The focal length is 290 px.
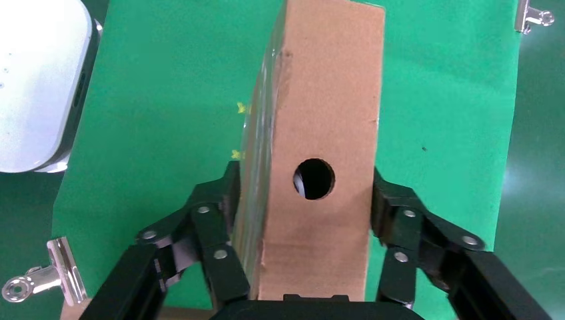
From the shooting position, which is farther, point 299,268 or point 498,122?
point 498,122

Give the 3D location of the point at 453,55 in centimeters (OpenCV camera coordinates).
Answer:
(25.2, -16.0, 42.9)

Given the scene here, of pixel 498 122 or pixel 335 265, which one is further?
pixel 498 122

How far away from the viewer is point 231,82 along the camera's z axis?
382 mm

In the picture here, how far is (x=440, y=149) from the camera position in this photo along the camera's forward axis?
1.377 feet

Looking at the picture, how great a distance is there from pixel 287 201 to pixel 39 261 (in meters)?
0.394

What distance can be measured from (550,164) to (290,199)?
1.702 feet

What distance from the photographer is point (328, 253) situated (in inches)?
4.98

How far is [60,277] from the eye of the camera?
31.2 cm

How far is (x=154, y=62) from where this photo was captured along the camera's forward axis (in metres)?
0.371

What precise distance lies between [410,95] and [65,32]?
0.461 metres

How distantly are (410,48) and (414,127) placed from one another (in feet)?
0.383

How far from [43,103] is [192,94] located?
176 mm

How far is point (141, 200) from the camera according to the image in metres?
0.360

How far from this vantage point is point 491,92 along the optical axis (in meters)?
0.434

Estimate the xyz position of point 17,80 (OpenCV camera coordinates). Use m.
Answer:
(-0.319, -0.099, 0.345)

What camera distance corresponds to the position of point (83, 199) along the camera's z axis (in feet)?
1.146

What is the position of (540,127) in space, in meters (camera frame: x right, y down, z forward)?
(0.396, -0.055, 0.445)

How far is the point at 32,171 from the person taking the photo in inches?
13.88

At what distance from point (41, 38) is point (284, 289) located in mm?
426
